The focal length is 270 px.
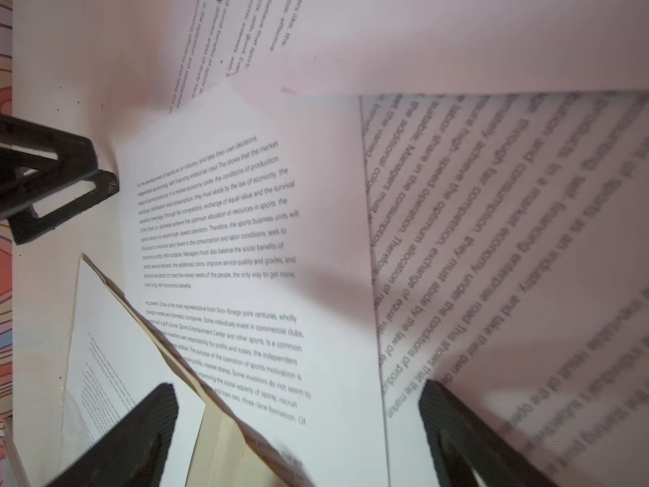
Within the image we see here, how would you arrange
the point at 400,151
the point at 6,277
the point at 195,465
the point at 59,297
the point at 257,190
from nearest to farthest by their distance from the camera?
the point at 400,151, the point at 257,190, the point at 195,465, the point at 59,297, the point at 6,277

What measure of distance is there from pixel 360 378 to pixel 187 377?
0.401 feet

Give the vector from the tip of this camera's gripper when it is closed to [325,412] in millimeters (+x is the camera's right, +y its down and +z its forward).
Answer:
(11, 20, 28)

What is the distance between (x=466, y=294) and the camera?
9.6cm

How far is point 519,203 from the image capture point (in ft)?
0.290

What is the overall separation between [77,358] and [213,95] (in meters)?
0.303

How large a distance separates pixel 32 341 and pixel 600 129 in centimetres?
59.3

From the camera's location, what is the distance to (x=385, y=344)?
0.109 m

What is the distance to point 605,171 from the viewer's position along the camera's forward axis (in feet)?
0.262

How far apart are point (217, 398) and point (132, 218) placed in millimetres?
142

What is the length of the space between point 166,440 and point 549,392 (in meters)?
0.117

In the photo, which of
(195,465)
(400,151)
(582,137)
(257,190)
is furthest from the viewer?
(195,465)

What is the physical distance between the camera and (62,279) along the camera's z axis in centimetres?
28.5

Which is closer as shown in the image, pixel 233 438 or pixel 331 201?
pixel 331 201

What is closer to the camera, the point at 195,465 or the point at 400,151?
the point at 400,151

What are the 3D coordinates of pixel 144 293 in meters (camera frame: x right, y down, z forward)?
(-0.137, 0.035, 0.194)

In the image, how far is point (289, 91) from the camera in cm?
12.6

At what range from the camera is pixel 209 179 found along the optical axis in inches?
6.09

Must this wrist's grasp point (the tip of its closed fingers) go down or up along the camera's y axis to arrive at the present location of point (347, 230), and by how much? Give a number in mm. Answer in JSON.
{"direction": "up", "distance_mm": 55}

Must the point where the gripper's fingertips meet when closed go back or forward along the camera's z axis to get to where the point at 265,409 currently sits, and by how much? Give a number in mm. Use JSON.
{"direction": "forward", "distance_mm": 45}

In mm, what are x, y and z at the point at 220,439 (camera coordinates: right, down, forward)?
(-62, 109, 156)

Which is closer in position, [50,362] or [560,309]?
[560,309]

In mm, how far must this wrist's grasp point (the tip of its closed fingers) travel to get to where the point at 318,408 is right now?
36

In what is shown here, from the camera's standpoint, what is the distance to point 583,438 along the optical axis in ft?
0.273

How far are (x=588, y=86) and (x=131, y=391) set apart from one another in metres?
0.302

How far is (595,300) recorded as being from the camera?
8.1 cm

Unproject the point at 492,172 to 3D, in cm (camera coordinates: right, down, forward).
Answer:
(5.2, -2.1, 9.1)
